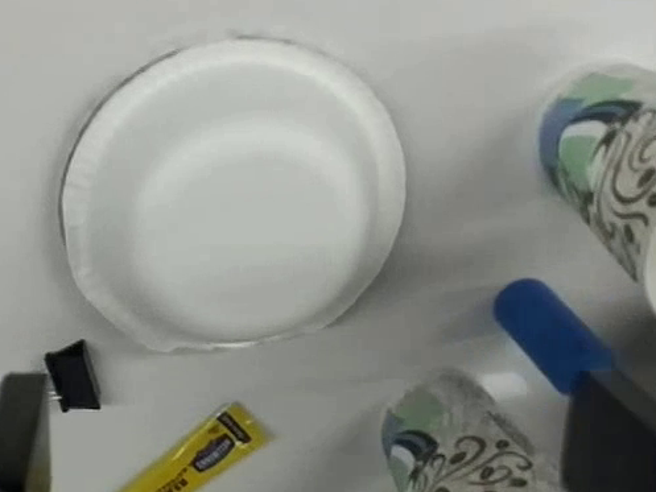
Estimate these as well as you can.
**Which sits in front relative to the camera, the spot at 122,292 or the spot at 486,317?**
The spot at 122,292.

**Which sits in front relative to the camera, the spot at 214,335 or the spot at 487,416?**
The spot at 214,335.

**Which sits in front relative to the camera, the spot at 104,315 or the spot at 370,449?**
The spot at 104,315.

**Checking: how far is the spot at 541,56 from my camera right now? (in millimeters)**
447 millimetres.

